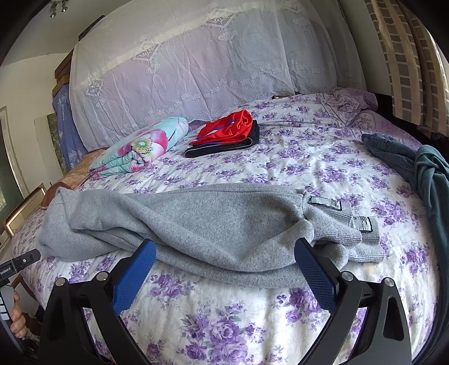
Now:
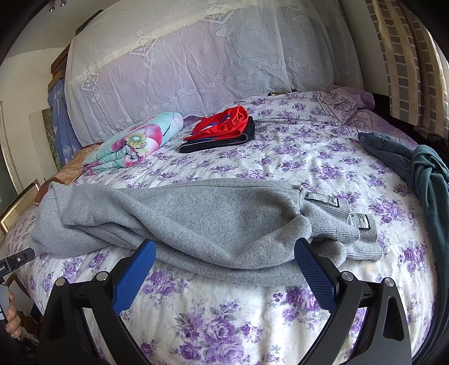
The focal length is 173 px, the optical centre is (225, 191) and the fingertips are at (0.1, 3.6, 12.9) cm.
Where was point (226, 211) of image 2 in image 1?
[231, 216]
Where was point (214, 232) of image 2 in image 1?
[220, 236]
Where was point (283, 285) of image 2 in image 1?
[286, 287]
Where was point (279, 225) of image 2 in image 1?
[282, 229]
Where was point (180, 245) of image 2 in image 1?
[187, 249]
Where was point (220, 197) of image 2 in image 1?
[225, 202]
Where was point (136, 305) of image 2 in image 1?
[144, 307]
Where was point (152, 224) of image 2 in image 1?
[160, 229]
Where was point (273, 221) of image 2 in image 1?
[277, 225]
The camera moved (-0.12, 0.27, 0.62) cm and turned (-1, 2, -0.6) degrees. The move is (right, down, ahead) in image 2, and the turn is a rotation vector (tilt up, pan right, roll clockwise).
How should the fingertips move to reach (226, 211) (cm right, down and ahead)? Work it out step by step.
Match in image 1: (231, 216)
Lens distortion: small
Without the rotation = (231, 216) rotated by (1, -2, 0.6) degrees = (225, 213)
Parallax in y = 213 - 211 = 2 px, too small to triangulate
Depth ≈ 23.0 cm
Right of the camera = (x - centre x) · depth / focal length = (226 - 225) · 23.0 / 173 = 0.1 cm
Down from the camera = (y - centre y) · depth / focal length = (211 - 191) · 23.0 / 173 = 2.7 cm
Offset = (right, down, depth) - fingertips = (0.1, 2.7, 23.0) - (0.1, 3.6, 12.9) = (0.0, -0.9, 10.1) cm
Between the fingers? no
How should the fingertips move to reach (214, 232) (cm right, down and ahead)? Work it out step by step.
Match in image 1: (220, 236)
Lens distortion: small
Without the rotation = (220, 236) rotated by (1, -2, 0.6) degrees = (214, 233)
Parallax in y = 233 - 232 = 1 px, too small to triangulate
Depth ≈ 21.2 cm
Right of the camera ≈ -1.4 cm
Down from the camera ≈ 5.2 cm
Offset = (right, down, depth) - fingertips = (-1.4, 5.2, 21.2) - (0.1, 3.6, 12.9) = (-1.5, 1.6, 8.3) cm
Between the fingers? no
